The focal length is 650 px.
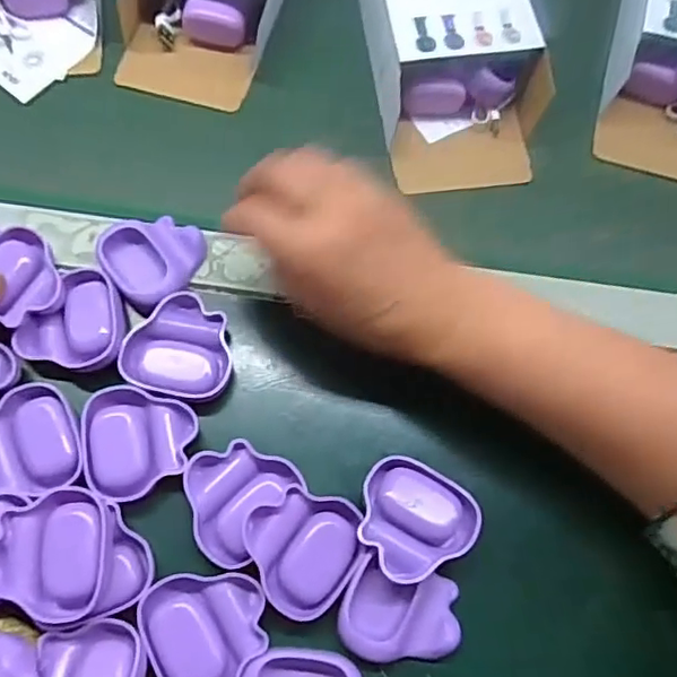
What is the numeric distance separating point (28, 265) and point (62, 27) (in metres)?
0.199

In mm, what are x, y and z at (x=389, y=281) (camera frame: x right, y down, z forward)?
(24, -27, 324)

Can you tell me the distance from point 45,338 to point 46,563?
0.429 feet

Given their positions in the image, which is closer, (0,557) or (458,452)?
(0,557)

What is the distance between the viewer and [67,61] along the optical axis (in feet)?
1.514

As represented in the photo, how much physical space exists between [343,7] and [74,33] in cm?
19.7

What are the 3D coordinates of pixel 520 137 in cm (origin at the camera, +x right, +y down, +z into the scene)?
(12.3, -13.6, 45.5)

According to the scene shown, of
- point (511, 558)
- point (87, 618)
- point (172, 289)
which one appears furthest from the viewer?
point (172, 289)

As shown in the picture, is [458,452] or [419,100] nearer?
[458,452]

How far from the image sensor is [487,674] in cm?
33.5

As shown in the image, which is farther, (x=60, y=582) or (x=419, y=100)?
(x=419, y=100)

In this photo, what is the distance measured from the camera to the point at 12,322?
1.205 feet

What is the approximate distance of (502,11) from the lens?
0.435 metres

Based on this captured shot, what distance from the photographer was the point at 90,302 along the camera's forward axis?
0.375 meters

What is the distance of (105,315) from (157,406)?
6.1 cm

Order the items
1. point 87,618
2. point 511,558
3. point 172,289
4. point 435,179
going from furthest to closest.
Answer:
1. point 435,179
2. point 172,289
3. point 511,558
4. point 87,618

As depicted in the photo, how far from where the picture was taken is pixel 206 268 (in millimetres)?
408

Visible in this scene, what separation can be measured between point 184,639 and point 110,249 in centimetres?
22.9

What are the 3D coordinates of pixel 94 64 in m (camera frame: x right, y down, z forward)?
(-0.175, -0.194, 0.466)

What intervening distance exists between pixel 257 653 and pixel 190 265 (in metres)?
0.223

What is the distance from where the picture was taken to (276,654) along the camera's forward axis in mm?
316

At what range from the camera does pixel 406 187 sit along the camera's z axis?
1.459 ft

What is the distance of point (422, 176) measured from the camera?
0.448 meters
